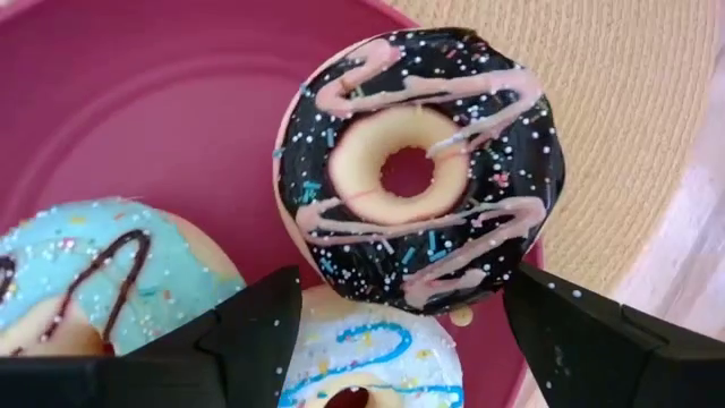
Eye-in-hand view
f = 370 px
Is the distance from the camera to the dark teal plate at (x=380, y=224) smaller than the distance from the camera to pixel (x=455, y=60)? This image doesn't seem to have a dark teal plate in it.
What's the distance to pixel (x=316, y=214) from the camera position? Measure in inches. Approximately 3.2 in.
